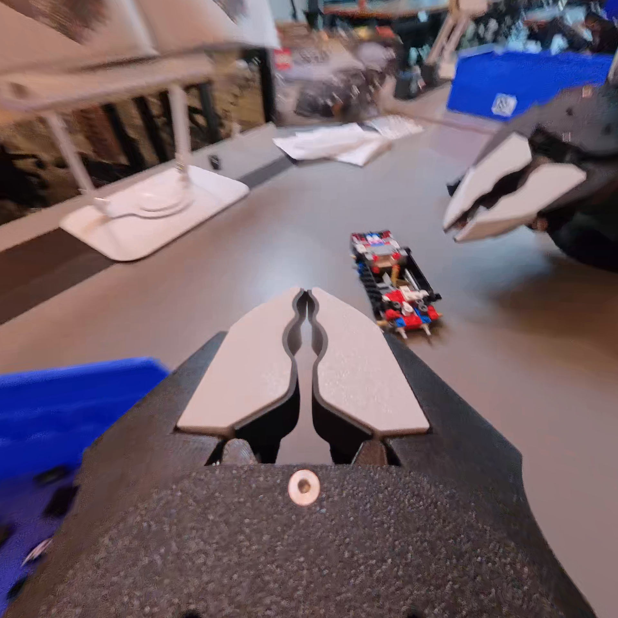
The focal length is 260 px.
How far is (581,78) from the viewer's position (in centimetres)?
50.8

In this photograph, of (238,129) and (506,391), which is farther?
(238,129)

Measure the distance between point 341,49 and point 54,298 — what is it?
2.116 feet

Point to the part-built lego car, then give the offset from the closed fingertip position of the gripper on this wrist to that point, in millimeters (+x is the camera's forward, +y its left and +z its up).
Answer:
[394, 284], offset (127, -91, 16)

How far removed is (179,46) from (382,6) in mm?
3765

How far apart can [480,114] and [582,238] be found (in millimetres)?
529

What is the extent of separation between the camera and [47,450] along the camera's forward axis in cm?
15.9

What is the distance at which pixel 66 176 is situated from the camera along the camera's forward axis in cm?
194.4

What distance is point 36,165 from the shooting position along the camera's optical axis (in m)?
2.009

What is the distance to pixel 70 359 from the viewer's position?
23.4 cm

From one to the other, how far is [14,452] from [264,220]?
322mm

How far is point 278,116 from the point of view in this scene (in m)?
0.584

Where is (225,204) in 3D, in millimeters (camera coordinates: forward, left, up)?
(389, 126, 157)

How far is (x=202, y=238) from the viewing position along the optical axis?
1.126 ft

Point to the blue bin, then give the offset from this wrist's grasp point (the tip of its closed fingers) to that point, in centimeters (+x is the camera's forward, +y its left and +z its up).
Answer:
[67,401], offset (-1.3, 12.1, -5.6)

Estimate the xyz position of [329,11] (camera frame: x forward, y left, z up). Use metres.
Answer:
(2.548, -0.198, 2.927)

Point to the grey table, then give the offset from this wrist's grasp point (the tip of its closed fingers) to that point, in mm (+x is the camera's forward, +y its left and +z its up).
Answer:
[200, 301], offset (132, 114, -1)

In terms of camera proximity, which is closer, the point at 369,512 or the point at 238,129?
the point at 369,512

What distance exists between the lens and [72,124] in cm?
259.5

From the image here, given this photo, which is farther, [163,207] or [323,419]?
[163,207]
